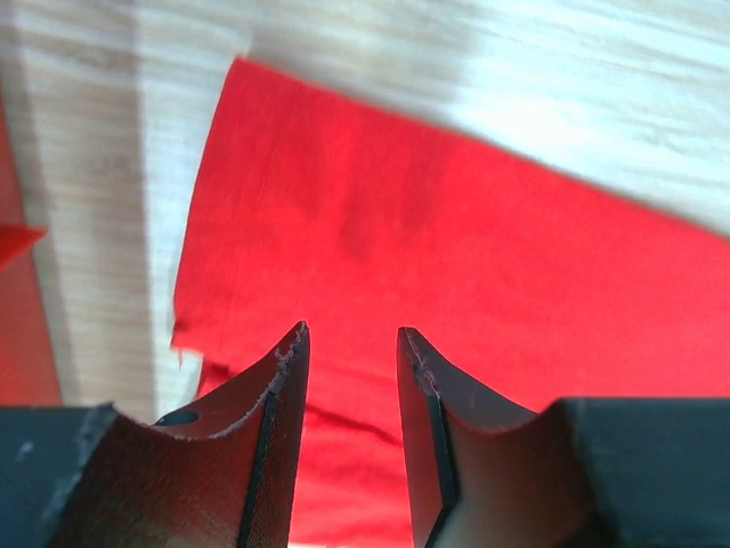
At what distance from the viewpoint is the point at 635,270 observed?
178mm

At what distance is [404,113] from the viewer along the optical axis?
0.480 ft

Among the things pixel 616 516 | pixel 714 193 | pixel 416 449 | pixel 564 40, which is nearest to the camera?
pixel 616 516

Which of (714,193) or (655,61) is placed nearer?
(655,61)

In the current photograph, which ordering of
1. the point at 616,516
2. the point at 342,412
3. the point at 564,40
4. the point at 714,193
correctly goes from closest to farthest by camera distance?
1. the point at 616,516
2. the point at 564,40
3. the point at 714,193
4. the point at 342,412

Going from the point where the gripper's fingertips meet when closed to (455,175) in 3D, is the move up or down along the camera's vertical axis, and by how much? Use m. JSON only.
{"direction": "up", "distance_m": 0.053}

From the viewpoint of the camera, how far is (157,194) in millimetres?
157

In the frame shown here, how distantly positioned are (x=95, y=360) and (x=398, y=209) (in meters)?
0.148

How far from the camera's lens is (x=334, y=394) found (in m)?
0.208

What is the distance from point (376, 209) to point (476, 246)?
0.133 feet

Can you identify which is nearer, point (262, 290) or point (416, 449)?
point (416, 449)

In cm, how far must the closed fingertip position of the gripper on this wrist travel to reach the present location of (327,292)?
3.1

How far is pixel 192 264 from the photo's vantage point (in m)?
0.168

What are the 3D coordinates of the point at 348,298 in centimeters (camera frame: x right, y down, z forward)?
(-0.7, 0.9, 17.8)

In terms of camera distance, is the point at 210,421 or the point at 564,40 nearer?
the point at 210,421

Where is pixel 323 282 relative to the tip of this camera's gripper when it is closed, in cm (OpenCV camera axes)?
(-1.3, -1.6, 2.4)

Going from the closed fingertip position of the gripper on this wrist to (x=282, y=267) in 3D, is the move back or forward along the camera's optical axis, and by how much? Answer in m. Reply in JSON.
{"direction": "forward", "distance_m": 0.019}

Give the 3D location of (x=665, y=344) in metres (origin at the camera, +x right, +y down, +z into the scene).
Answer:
(0.135, 0.030, 0.199)

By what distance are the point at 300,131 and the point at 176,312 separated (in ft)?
0.300

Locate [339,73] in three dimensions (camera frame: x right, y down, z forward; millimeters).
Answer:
(-8, -63, 139)

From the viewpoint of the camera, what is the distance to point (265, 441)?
0.075 m

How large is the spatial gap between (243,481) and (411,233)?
118 mm

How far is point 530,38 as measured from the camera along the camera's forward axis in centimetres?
13.6

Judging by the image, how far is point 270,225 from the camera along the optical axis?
16.0 cm

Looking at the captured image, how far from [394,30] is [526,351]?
0.457 ft

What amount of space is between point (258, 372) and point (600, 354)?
165 millimetres

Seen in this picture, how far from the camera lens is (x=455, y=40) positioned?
0.136 meters
